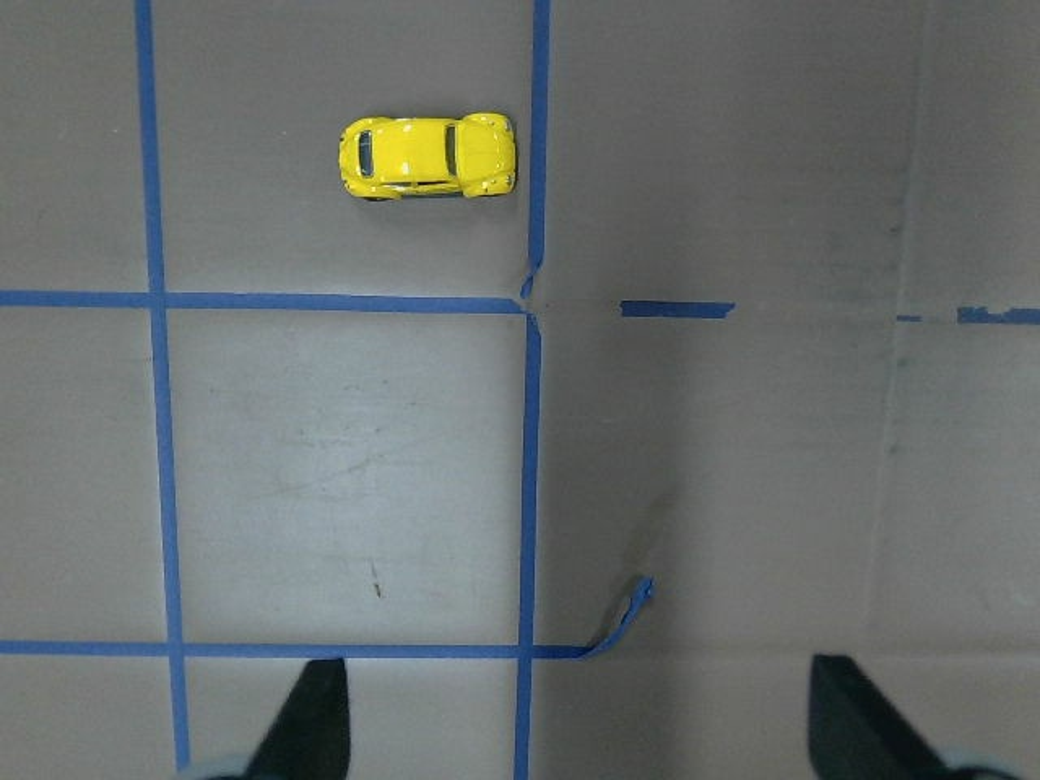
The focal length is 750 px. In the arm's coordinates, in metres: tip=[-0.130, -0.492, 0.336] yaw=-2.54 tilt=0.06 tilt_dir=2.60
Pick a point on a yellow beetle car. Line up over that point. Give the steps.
Yellow beetle car: at (392, 158)
Going straight down, the gripper lands at: (531, 400)
Gap right in the picture: about -0.079 m
Gap up in the picture: about 0.148 m
Picture right, in the arm's axes = (cos(yaw), sin(yaw)) = (cos(-2.54), sin(-2.54)) = (-0.824, -0.566)
Picture up, in the arm's axes = (-sin(yaw), cos(yaw)) = (0.566, -0.824)
Move = gap right * picture right + gap up * picture up = -0.079 * (-0.824, -0.566) + 0.148 * (0.566, -0.824) = (0.149, -0.077) m
Goal = tip + move = (-0.130, -0.492) + (0.149, -0.077) = (0.019, -0.569) m
Length of the move = sqrt(0.149^2 + (-0.077)^2) = 0.168 m
Lined up to begin with (within 0.02 m)? 0.168 >= 0.02, so no
